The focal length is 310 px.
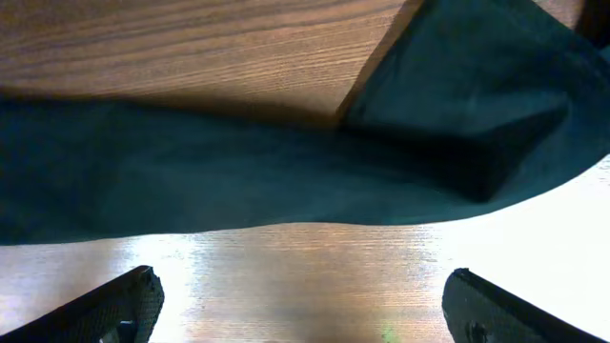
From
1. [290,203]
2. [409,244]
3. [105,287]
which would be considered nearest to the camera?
[105,287]

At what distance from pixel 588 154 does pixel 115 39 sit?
1.079ft

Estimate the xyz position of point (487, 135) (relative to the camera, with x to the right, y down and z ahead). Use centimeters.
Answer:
(11.2, -2.1, 18.6)

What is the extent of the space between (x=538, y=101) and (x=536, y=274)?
6.01 inches

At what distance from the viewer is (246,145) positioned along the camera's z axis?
0.753 ft

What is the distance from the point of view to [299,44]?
0.717ft

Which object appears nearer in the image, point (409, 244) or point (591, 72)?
point (591, 72)

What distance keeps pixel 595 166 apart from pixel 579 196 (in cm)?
2.3

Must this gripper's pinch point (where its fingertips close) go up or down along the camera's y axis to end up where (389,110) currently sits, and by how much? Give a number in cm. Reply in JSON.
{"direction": "up", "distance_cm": 7.5}

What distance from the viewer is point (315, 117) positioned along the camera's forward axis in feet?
0.768

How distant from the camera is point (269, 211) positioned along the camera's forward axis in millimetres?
245

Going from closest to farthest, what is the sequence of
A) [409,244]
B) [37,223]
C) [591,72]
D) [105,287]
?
[105,287] < [591,72] < [409,244] < [37,223]

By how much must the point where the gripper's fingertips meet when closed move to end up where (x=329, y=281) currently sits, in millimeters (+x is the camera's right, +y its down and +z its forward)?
(25, 67, 189)

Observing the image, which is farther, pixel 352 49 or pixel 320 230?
pixel 320 230

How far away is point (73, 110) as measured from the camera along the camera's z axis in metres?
0.266

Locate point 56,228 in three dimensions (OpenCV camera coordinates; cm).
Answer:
(-24.3, 5.7, 30.3)

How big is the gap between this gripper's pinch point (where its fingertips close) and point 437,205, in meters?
0.130

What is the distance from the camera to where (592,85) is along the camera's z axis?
164 millimetres

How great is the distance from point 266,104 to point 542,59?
0.580ft

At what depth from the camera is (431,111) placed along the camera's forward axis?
0.649ft

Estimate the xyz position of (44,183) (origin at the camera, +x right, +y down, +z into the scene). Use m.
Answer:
(-0.245, 0.012, 0.291)

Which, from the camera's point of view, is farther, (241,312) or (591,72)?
(241,312)

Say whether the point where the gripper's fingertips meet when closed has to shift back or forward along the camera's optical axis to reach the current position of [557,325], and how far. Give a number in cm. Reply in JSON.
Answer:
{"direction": "back", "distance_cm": 3.6}

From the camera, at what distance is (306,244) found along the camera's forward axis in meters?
0.276

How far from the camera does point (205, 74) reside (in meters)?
0.239

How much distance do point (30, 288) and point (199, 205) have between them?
0.290 metres

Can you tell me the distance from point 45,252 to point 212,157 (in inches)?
10.38
